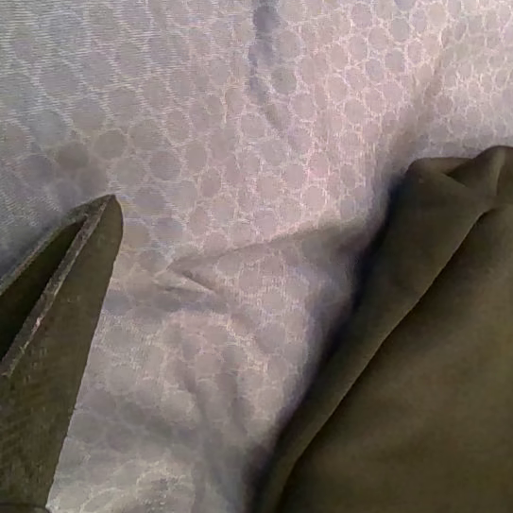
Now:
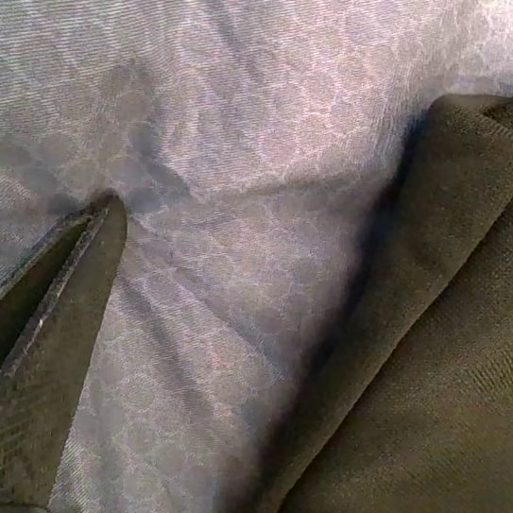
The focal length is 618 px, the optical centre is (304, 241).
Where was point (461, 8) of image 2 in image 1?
[427, 92]
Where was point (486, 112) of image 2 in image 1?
[449, 172]
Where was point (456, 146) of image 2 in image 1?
[426, 197]
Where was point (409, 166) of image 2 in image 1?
[391, 213]
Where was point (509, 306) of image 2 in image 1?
[467, 318]
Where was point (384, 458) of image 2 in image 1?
[372, 433]
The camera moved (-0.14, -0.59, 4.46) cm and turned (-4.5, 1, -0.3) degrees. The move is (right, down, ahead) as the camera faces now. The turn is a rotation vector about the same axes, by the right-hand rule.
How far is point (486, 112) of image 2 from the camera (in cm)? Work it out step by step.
In image 1: (449, 172)
Lens distortion: small
Corrected for the turn = (449, 172) rotated by (4.5, -1, 0.3) degrees = (440, 123)
Parallax in x = 440 - 486 = -46 px
Pixels from centre = 440 - 304 = 136 px
Depth = (focal length * move right - pixels from centre * move ahead) / parallax = (618 * (-0.14) - 136 * 4.46) / (-46) = (-86.52 - 606.56) / (-46) = -693.08 / (-46) = 15.1 cm
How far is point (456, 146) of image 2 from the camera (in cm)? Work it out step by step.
In image 1: (426, 197)
Lens distortion: small
Corrected for the turn = (426, 197) rotated by (4.5, -1, 0.3) degrees = (416, 149)
Parallax in x = 416 - 456 = -40 px
Pixels from centre = 416 - 304 = 112 px
Depth = (focal length * move right - pixels from centre * move ahead) / parallax = (618 * (-0.14) - 112 * 4.46) / (-40) = (-86.52 - 499.52) / (-40) = -586.04 / (-40) = 14.7 cm
